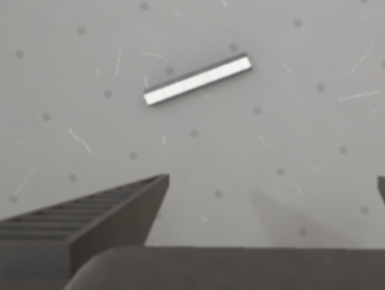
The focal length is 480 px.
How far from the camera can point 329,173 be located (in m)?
0.210

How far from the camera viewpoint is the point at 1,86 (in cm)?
22.3

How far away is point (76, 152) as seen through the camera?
225 millimetres

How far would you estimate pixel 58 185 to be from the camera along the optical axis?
0.231 meters

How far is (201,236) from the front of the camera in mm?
227

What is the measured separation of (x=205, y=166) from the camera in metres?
0.218
